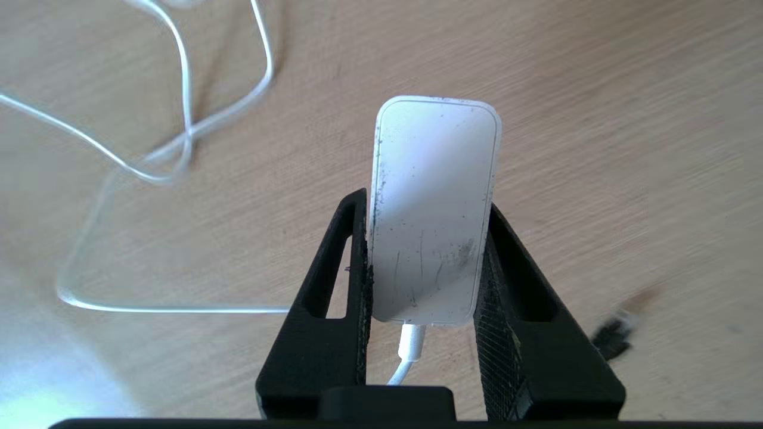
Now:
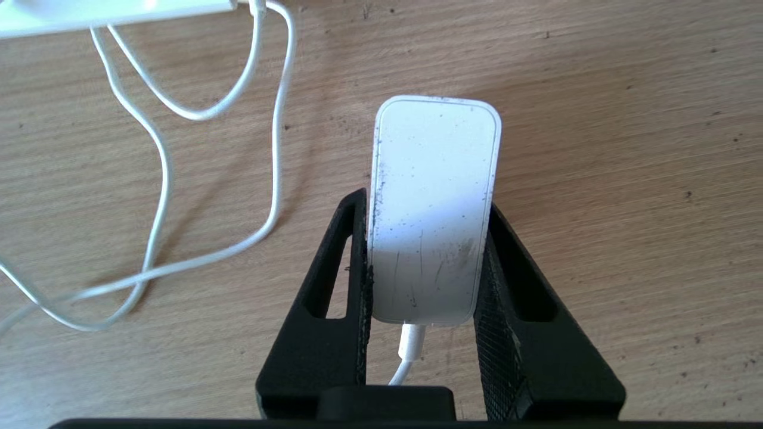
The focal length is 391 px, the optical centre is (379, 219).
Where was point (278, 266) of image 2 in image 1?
[283, 104]
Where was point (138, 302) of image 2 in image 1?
[189, 155]
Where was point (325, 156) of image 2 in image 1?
[296, 10]
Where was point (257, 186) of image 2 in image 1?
[250, 46]
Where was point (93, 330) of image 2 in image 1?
[163, 181]
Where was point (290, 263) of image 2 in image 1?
[291, 100]
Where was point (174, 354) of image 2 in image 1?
[226, 184]
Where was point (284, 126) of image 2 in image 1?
out of view
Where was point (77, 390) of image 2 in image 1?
[167, 225]
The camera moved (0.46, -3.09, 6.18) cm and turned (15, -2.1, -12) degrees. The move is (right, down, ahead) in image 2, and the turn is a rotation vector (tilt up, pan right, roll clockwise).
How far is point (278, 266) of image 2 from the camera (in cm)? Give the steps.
Same point in image 1: (283, 104)
Lens distortion: small
With the camera's turn undone = (283, 104) rotated by (-15, 2.1, 12) degrees = (316, 194)
Parallax in y = 194 - 266 = -72 px
Pixels from centre = 194 - 219 = -25 px
Depth = (focal length · move down - pixels from centre · move ahead) / parallax = (391 · (-3.09) - (-25) · 6.18) / (-72) = (-1208.19 - (-154.5)) / (-72) = -1053.69 / (-72) = 14.6 cm
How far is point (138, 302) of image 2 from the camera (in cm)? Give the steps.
Same point in image 1: (189, 155)
Lens distortion: small
With the camera's turn undone = (189, 155) rotated by (-15, 2.1, 12) degrees = (216, 222)
Parallax in y = 222 - 302 = -80 px
Pixels from centre = 222 - 219 = 3 px
Depth = (focal length · move down - pixels from centre · move ahead) / parallax = (391 · (-3.09) - 3 · 6.18) / (-80) = (-1208.19 - 18.54) / (-80) = -1226.73 / (-80) = 15.3 cm
